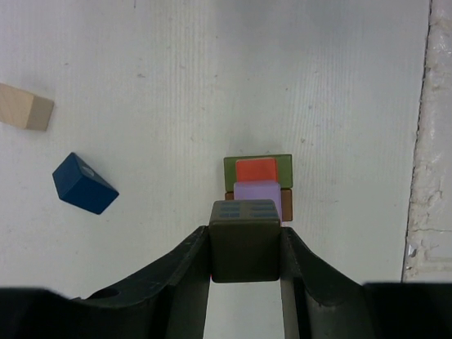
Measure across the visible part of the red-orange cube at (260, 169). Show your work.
True span ~ 3.0 cm
Endpoints: (236, 169), (277, 169)
Apparent span = 277 - 236 = 41 px
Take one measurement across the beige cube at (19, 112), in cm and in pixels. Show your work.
True span ~ 2.9 cm
Endpoints: (16, 125), (27, 91)
Apparent span = sqrt((27 - 16)**2 + (125 - 91)**2) = 36 px
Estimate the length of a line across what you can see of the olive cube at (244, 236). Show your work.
True span ~ 4.0 cm
Endpoints: (244, 200), (244, 281)
Apparent span = 281 - 200 = 81 px
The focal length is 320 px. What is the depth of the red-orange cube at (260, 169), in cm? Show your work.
Distance = focal length * true span / apparent span = 320 * 3.0 / 41 = 23.4 cm
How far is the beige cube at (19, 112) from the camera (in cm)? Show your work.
Distance = focal length * true span / apparent span = 320 * 2.9 / 36 = 25.8 cm
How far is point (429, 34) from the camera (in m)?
0.298
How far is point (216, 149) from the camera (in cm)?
30.1
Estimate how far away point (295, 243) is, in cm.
12.6
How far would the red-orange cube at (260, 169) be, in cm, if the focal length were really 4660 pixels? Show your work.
Distance = focal length * true span / apparent span = 4660 * 3.0 / 41 = 341.0 cm
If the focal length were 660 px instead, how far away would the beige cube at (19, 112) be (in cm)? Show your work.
Distance = focal length * true span / apparent span = 660 * 2.9 / 36 = 53.2 cm
